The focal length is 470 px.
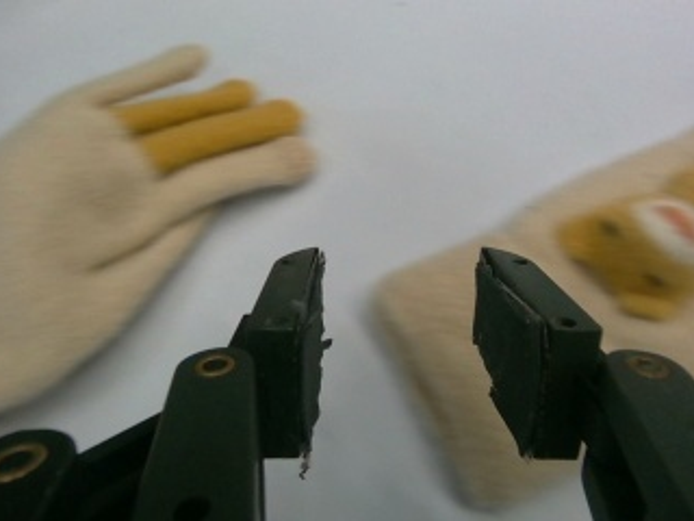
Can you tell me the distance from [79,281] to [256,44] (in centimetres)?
14.8

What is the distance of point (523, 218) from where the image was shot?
16.3 centimetres

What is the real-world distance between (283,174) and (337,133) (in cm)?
3.6

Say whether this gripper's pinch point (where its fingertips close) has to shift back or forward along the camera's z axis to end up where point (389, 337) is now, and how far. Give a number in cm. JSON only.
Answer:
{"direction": "forward", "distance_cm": 3.9}

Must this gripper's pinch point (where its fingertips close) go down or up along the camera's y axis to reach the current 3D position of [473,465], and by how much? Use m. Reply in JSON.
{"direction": "down", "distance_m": 0.045}

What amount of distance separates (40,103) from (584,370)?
0.812 ft

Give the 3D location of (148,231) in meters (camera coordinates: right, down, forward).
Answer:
(-0.070, -0.010, 0.169)

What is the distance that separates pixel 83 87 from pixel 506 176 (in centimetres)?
16.6

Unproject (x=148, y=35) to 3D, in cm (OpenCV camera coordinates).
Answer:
(-10.2, -11.5, 24.3)

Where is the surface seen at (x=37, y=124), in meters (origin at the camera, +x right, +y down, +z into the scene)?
(-0.106, -0.047, 0.164)

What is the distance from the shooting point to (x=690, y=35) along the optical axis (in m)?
0.237

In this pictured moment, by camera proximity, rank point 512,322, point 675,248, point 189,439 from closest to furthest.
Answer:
point 189,439 < point 512,322 < point 675,248

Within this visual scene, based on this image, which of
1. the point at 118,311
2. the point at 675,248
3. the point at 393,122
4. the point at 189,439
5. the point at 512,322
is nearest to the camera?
the point at 189,439

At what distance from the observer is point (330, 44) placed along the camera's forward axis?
0.237 m

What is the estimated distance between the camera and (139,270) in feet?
0.547

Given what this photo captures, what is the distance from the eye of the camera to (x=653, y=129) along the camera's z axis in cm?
20.1

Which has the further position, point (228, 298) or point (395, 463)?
point (228, 298)

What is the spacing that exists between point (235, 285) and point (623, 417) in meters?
0.131

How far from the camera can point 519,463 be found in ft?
0.404

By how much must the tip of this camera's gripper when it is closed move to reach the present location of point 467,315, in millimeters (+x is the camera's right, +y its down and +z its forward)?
(24, 8, 28)

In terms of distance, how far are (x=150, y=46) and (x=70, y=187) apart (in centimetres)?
11.6

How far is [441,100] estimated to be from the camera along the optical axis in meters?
0.213

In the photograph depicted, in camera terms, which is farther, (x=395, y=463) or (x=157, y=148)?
(x=157, y=148)

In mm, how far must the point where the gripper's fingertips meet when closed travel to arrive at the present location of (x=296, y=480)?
65

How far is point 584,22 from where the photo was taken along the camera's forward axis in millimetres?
243

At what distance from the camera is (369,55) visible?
23.2 cm

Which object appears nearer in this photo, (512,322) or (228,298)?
(512,322)
